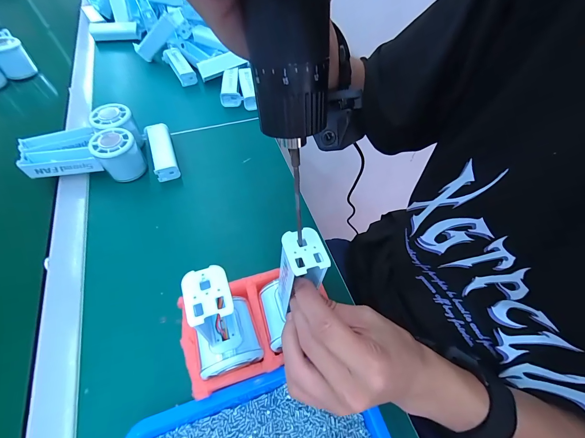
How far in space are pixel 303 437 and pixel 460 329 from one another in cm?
19.7

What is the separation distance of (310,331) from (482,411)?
0.150 m

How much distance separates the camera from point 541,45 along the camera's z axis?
0.171 meters

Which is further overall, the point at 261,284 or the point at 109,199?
the point at 109,199

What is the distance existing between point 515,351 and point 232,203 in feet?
1.314

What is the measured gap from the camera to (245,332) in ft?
0.806

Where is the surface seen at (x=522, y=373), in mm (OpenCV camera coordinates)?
(217, 146, 260)

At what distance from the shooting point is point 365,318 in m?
0.199

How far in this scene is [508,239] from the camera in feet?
0.749

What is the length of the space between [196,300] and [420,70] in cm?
25.6

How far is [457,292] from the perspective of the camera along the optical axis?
30.0 cm

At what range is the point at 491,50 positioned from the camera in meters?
0.192

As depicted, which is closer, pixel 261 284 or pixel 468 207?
pixel 468 207

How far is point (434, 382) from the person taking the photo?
0.668 feet

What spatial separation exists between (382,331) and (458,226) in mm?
130

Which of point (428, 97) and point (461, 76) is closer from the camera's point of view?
point (461, 76)

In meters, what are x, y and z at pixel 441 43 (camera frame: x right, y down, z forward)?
(0.120, -0.142, 0.222)

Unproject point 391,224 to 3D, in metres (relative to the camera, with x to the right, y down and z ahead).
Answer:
(0.156, 0.010, 0.435)

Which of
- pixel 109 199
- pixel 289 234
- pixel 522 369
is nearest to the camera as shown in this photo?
pixel 289 234

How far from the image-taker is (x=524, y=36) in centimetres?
17.6

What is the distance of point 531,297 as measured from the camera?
0.760 feet

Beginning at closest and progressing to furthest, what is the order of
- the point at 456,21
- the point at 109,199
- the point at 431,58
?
the point at 456,21
the point at 431,58
the point at 109,199

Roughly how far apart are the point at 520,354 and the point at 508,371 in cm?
2.8
